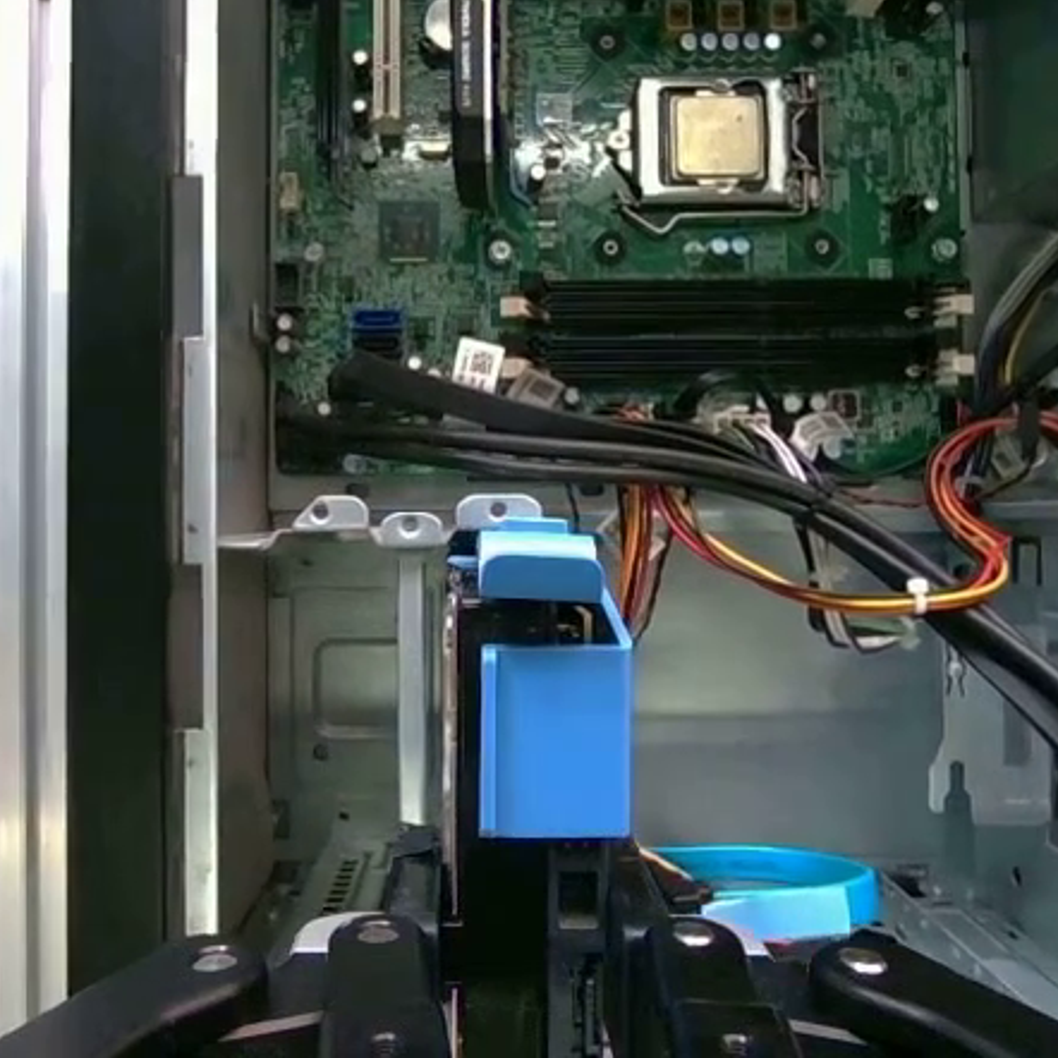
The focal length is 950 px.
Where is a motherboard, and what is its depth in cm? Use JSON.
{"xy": [613, 159], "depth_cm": 33.3}
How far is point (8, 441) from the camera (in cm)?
35.3
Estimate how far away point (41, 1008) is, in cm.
34.8
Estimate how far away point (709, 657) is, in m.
0.345
